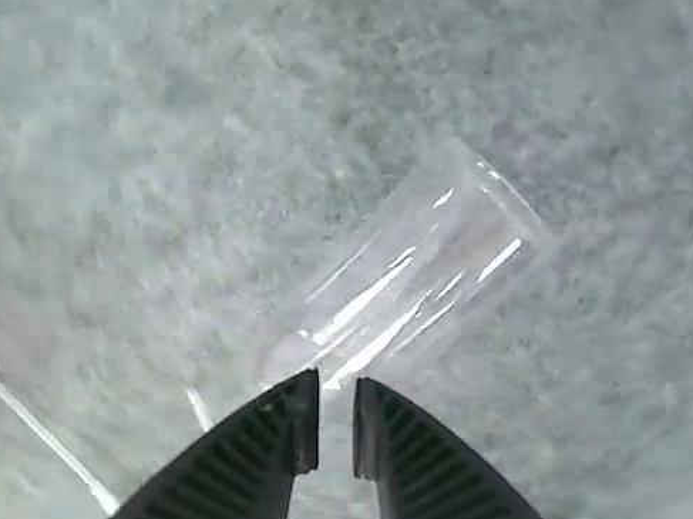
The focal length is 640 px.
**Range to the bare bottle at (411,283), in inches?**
Roughly 8.0 inches.

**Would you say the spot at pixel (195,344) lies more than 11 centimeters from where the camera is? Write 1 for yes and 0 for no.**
1

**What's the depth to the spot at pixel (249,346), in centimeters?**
That's 21.3 centimeters.

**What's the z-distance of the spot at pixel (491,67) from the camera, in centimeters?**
That's 18.6 centimeters.

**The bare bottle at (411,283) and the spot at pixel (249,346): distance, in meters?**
Straight line: 0.058 meters.

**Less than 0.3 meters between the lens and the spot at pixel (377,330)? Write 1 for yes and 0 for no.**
1

